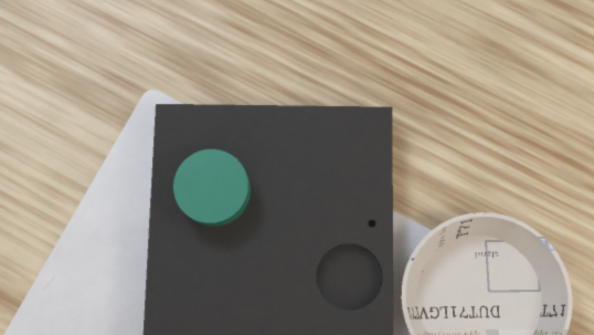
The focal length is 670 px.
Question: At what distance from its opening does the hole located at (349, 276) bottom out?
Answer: 6 millimetres.

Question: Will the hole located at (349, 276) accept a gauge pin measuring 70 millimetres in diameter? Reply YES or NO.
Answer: NO.

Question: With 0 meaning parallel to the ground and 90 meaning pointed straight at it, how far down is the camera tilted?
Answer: 78°.

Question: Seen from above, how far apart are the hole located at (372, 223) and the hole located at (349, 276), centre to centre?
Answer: 37 millimetres.

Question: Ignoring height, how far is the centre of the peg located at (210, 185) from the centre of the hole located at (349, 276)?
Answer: 101 millimetres.

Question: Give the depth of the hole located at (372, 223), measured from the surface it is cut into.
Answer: 6 millimetres.

